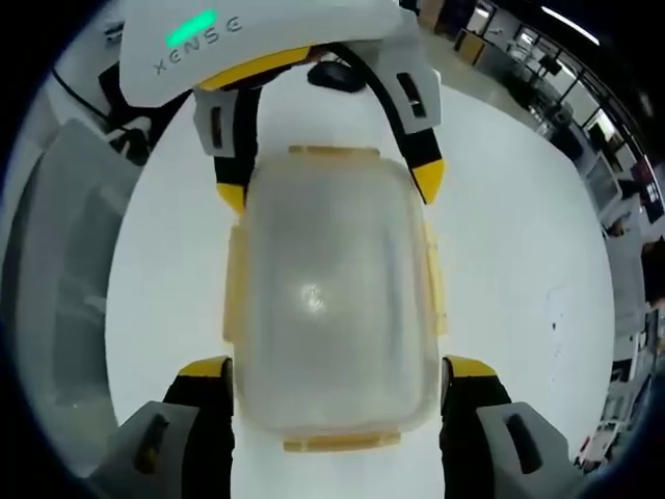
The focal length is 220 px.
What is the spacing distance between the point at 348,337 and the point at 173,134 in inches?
14.05

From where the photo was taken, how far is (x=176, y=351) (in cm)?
14.8

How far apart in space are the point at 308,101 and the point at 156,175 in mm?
233

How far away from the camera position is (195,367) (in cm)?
7.7

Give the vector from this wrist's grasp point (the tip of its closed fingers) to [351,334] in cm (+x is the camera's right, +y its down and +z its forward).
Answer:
(-0.3, -1.2, -1.2)

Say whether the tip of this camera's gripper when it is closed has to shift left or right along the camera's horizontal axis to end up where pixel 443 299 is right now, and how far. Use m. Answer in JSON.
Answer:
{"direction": "right", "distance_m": 0.089}

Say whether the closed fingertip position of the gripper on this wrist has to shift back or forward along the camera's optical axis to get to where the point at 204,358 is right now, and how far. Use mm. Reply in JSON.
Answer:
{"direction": "forward", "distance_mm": 23}

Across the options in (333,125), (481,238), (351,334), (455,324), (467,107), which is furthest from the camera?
(467,107)

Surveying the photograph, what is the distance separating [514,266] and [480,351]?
11.9 cm

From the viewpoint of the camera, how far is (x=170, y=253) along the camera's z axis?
0.574ft

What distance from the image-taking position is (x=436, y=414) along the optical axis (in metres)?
0.15

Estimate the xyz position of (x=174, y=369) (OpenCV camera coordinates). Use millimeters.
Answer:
(-150, 105, 142)

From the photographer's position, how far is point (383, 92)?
77 millimetres

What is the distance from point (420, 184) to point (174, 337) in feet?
0.77

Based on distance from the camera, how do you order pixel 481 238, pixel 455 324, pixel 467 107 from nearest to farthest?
pixel 455 324 → pixel 481 238 → pixel 467 107

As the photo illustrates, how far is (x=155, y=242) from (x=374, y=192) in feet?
0.73

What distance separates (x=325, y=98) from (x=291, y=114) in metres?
0.07

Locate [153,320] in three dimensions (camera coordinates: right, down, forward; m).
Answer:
(-0.178, 0.063, 0.152)

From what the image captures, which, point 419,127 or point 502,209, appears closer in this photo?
point 419,127

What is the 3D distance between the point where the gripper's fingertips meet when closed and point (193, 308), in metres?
0.14

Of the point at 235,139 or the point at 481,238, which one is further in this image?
the point at 481,238

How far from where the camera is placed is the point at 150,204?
188 millimetres

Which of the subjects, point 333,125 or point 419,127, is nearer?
point 419,127

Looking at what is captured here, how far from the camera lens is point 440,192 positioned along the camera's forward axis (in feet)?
0.74

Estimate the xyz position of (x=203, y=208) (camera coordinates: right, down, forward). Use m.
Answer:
(-0.136, -0.048, 0.193)

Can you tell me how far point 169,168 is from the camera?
0.20 metres

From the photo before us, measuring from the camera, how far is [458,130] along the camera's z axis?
27.6 cm
